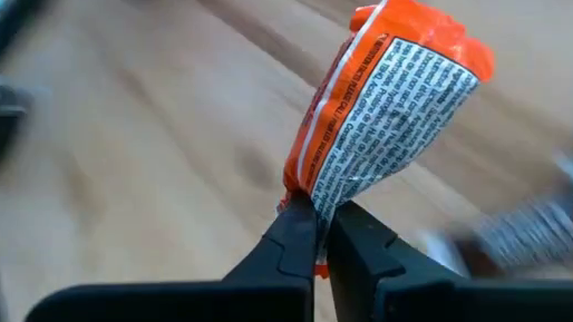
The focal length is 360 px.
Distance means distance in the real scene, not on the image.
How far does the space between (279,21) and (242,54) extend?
3.8cm

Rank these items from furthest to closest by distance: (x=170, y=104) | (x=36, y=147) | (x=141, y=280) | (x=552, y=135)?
(x=36, y=147) > (x=170, y=104) > (x=141, y=280) > (x=552, y=135)

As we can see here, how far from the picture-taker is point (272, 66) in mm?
263

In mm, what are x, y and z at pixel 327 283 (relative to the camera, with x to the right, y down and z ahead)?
(22, 66, 198)

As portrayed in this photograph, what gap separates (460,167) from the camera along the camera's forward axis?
7.18 inches

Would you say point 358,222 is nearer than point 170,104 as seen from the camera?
Yes

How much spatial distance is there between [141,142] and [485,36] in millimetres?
265

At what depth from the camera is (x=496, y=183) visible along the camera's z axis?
17.3 centimetres

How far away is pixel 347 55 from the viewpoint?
0.09 meters

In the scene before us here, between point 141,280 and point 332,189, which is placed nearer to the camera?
point 332,189

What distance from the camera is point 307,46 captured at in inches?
9.95

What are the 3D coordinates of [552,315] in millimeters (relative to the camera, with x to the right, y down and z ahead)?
(26, 15, 35)

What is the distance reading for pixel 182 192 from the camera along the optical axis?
267 millimetres

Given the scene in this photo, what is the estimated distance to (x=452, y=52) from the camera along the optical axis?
0.08m

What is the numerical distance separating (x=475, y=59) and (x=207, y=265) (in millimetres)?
204

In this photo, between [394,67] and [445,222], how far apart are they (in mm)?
122

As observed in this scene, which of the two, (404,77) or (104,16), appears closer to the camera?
(404,77)

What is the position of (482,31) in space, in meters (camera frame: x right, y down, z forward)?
(0.110, -0.073, 0.197)

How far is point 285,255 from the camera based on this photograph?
67mm

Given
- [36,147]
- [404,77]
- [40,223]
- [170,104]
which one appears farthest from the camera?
[36,147]

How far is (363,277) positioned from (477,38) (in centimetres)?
18.4

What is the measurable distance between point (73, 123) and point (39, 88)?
0.344 ft

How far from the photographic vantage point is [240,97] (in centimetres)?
26.8
